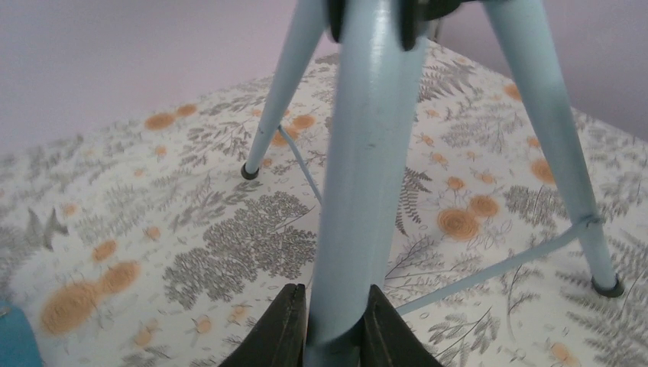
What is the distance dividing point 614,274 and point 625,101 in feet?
1.064

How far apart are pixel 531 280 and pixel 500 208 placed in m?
0.082

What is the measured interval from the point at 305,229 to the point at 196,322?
0.411 ft

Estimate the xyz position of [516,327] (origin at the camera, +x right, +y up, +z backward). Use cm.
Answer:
(15.3, -11.6, -26.3)

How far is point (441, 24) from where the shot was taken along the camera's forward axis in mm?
660

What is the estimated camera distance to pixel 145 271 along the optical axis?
11.94 inches

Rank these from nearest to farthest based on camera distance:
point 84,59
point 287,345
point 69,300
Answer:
point 287,345 < point 69,300 < point 84,59

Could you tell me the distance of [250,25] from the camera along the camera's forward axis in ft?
1.593

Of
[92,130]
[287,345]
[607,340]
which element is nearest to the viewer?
[287,345]

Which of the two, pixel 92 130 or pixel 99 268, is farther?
pixel 92 130

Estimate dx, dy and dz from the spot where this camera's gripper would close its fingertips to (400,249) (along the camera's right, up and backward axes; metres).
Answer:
(0.069, -0.029, -0.219)

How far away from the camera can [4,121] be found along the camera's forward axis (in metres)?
0.392

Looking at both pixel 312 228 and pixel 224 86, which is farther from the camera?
pixel 224 86

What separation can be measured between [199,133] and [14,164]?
0.737 feet

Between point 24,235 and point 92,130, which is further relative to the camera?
point 92,130

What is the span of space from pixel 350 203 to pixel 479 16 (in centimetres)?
65.4

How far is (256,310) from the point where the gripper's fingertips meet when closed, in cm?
20.4

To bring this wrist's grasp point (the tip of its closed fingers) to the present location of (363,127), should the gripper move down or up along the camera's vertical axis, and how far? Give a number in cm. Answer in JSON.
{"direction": "up", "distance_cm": 4.7}

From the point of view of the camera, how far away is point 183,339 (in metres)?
0.261

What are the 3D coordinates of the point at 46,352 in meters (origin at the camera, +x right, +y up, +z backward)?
(-0.217, -0.132, -0.256)

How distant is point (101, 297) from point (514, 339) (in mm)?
346

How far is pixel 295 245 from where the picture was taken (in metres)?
0.320

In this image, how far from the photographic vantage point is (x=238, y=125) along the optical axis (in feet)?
1.494

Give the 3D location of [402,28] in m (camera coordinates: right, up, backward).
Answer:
(0.017, 0.035, -0.074)

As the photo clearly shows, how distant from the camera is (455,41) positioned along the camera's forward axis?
64.0cm

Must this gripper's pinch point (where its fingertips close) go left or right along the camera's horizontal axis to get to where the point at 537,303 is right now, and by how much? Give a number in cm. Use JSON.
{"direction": "right", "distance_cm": 17.7}

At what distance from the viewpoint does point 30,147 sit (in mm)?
422
